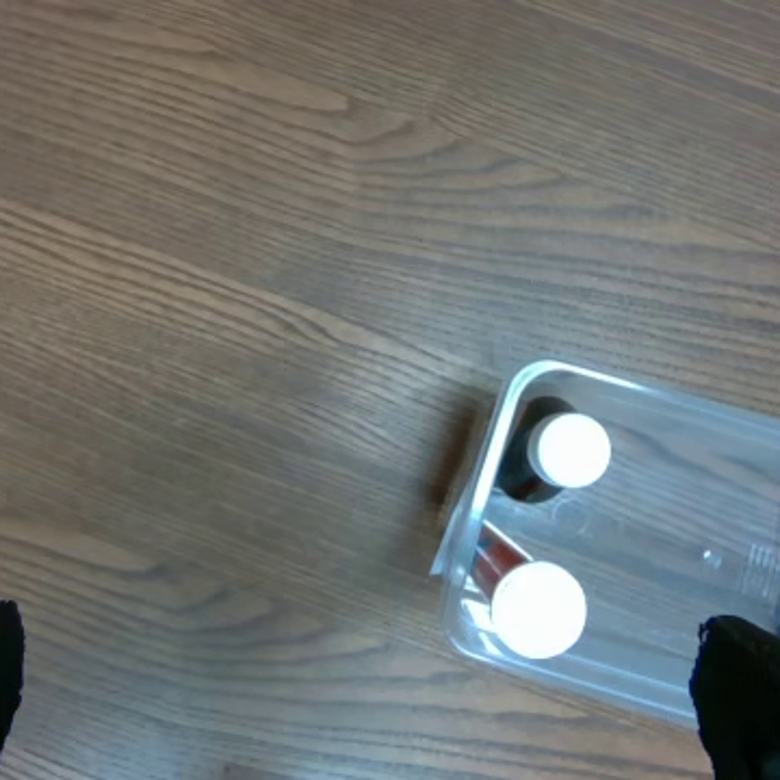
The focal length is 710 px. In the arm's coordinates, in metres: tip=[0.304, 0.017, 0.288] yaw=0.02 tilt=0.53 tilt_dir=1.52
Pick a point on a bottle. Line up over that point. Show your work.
Bottle: pixel (557, 453)
Going straight down, the gripper lands at: (330, 494)
Gap right in the image ≈ 0.089 m
Gap up in the image ≈ 0.025 m
Image right, in the arm's axes = (cos(yaw), sin(yaw)) = (cos(0.02), sin(0.02)) = (1.000, 0.020)
Image up, in the arm's axes = (-sin(yaw), cos(yaw)) = (-0.020, 1.000)
Move = gap right * image right + gap up * image up = 0.089 * (1.000, 0.020) + 0.025 * (-0.020, 1.000) = (0.088, 0.027) m
Goal = tip + move = (0.304, 0.017) + (0.088, 0.027) = (0.392, 0.044) m
Length of the move = sqrt(0.088^2 + 0.027^2) = 0.092 m
Lined up already (within 0.02 m)? 0.092 >= 0.02, so no
